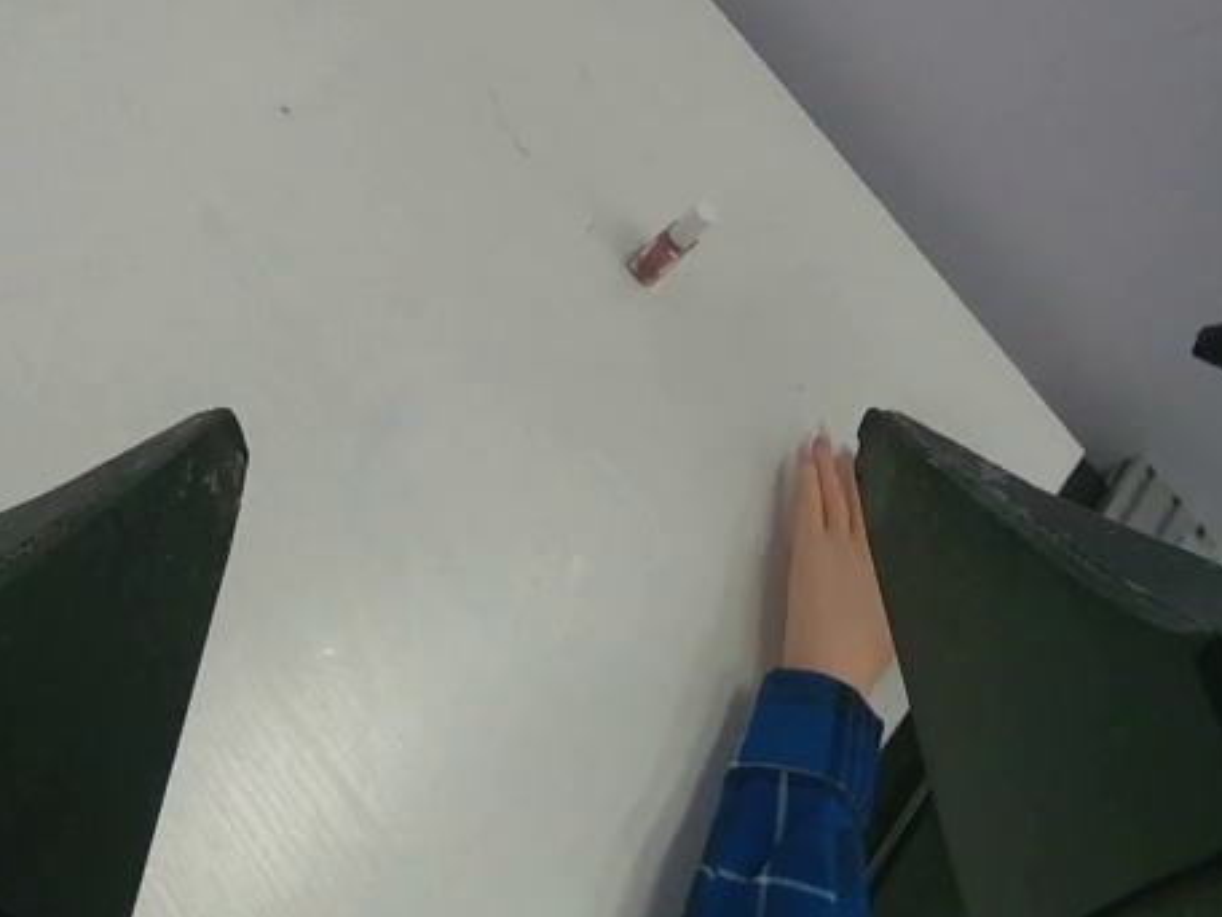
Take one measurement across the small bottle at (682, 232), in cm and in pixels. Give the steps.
True size: about 6.4 cm
Edges: (635, 277), (710, 207)
Size in pixels = sqrt((710 - 635)^2 + (277 - 207)^2) = 103 px
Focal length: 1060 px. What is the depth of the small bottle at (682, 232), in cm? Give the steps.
Distance from the camera = focal length * true size / size in pixels = 1060 * 6.4 / 103 = 65.9 cm
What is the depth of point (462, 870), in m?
0.449
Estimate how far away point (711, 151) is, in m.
0.776
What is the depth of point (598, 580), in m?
0.551
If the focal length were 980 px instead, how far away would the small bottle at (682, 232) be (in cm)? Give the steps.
Distance from the camera = focal length * true size / size in pixels = 980 * 6.4 / 103 = 60.9 cm
